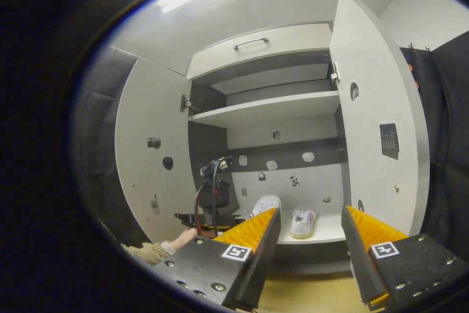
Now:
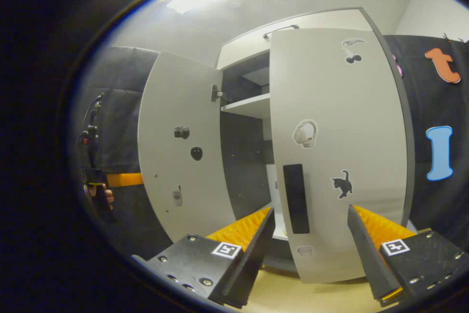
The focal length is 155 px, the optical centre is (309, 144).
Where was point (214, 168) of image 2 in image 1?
[184, 177]
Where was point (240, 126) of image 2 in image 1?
[206, 136]
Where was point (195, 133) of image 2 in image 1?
[165, 143]
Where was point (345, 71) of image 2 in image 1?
moved
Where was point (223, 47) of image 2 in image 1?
[193, 56]
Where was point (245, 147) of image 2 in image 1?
[211, 156]
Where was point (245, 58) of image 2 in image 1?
[216, 69]
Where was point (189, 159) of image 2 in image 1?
[161, 168]
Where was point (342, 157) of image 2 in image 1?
moved
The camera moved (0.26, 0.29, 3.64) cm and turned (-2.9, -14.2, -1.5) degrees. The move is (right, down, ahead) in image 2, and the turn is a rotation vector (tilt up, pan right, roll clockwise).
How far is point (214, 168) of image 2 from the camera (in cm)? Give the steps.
Match in image 1: (184, 177)
Lens distortion: too large to triangulate
Depth ~ 37.8 cm
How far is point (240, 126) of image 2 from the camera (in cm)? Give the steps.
Match in image 1: (206, 136)
Lens distortion: too large to triangulate
Depth ~ 53.1 cm
